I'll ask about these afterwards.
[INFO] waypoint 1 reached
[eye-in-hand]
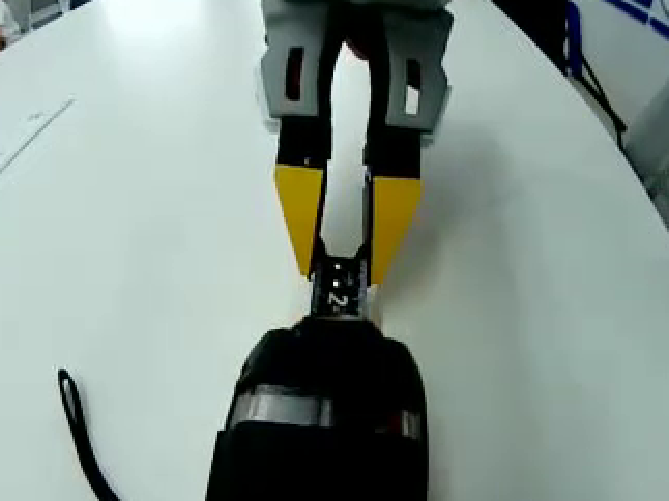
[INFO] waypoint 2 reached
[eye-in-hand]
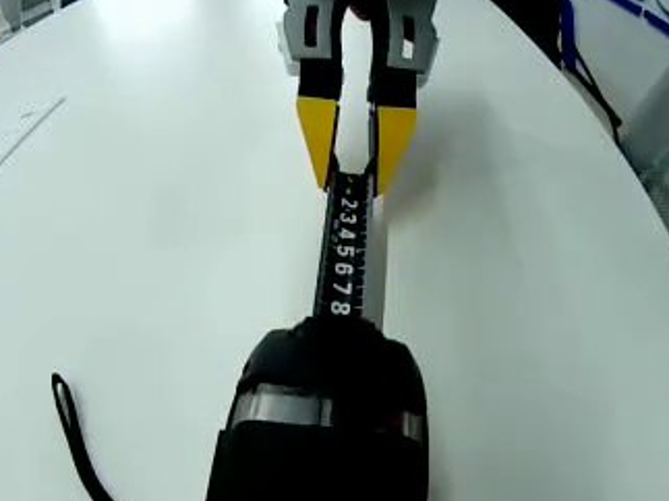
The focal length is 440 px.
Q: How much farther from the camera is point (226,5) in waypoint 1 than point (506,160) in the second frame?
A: 0.414 m
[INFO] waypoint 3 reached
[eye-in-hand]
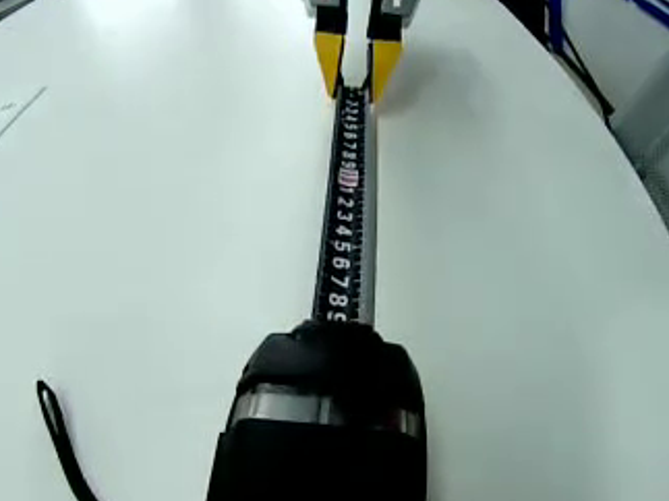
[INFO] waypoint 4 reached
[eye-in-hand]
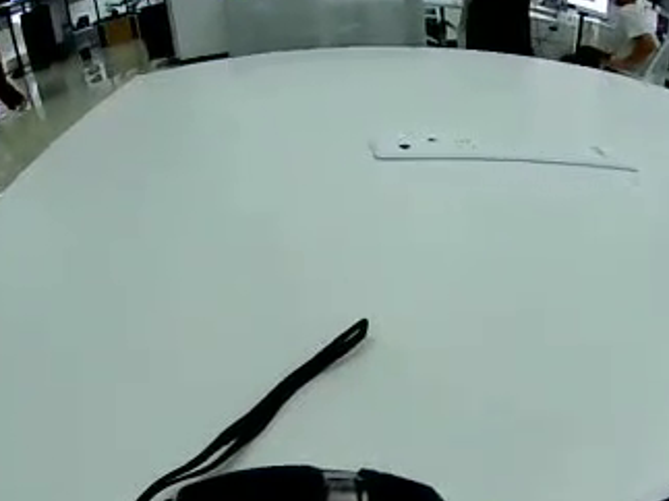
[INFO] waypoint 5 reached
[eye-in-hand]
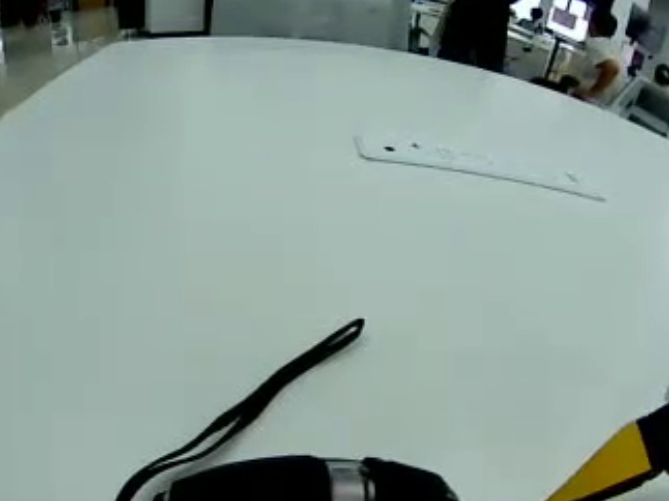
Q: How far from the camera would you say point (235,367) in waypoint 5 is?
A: around 0.207 m
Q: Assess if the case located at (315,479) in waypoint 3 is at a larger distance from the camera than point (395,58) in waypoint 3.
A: no
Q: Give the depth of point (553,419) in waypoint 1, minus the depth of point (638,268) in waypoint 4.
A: -0.098 m
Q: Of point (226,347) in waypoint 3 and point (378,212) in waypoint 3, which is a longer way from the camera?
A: point (378,212) in waypoint 3
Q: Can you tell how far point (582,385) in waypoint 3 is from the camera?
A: around 0.182 m
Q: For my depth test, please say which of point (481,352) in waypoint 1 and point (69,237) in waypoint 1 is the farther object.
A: point (69,237) in waypoint 1
